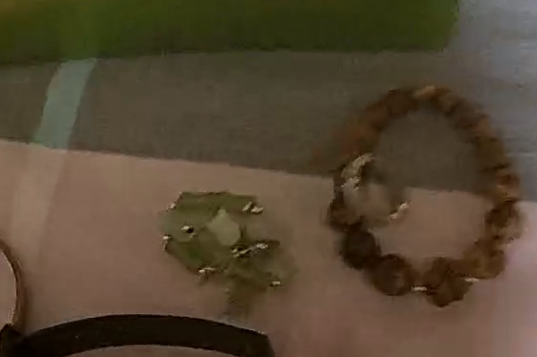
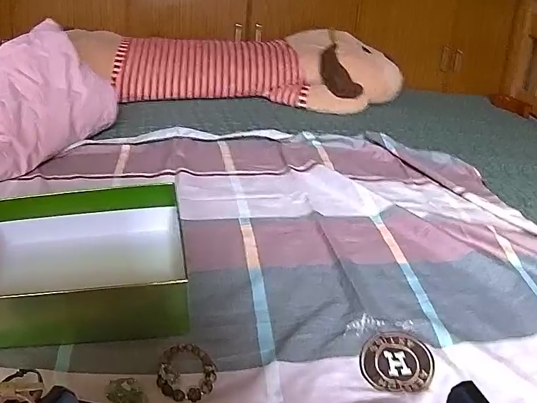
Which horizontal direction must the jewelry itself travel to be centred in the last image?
right
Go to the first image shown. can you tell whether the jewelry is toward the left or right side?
right
